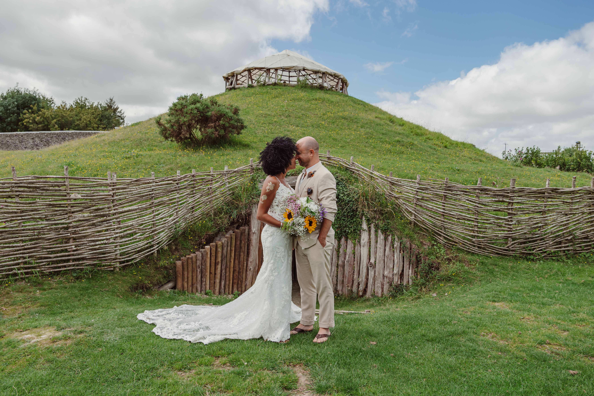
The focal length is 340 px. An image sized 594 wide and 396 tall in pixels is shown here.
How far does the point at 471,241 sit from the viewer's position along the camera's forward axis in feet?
22.4

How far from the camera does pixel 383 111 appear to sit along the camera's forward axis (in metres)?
23.7

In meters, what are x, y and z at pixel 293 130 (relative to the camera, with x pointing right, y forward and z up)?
(-0.16, 16.22, 3.23)

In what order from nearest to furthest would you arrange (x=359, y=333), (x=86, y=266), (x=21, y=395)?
(x=21, y=395) → (x=359, y=333) → (x=86, y=266)

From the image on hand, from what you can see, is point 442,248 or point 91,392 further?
point 442,248

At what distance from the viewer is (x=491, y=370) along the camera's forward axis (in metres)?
3.13

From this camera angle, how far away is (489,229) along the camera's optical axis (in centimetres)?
676

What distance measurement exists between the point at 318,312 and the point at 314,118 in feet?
49.2

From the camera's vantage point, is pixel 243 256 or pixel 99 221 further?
pixel 243 256

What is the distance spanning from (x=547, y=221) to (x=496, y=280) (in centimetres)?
196

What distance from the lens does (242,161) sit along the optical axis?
1119cm

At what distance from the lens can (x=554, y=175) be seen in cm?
1257

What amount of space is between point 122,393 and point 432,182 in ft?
20.2

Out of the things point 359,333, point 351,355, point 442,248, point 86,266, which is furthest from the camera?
point 442,248

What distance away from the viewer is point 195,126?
44.4 ft

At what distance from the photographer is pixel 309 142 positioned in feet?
12.6

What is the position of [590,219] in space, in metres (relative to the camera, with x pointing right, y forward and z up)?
(5.97, 6.89, -0.43)

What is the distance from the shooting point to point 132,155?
1270 centimetres

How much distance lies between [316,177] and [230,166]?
717cm

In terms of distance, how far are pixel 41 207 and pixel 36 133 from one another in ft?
79.3

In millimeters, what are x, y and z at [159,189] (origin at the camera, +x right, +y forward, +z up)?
(-2543, 6277, 155)

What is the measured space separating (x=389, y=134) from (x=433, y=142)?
8.05ft
